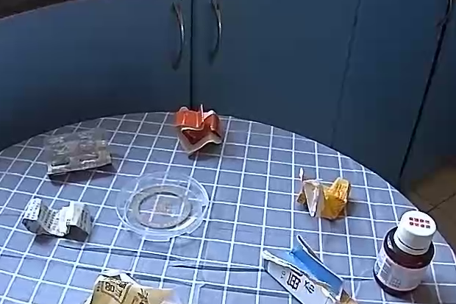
Would cropping away the left half of the photo leave the bottle at pixel (407, 253) in it? -> yes
After the wrist spins the camera 180 degrees about its viewing axis, where does the bottle at pixel (407, 253) appear, left or right? -> left
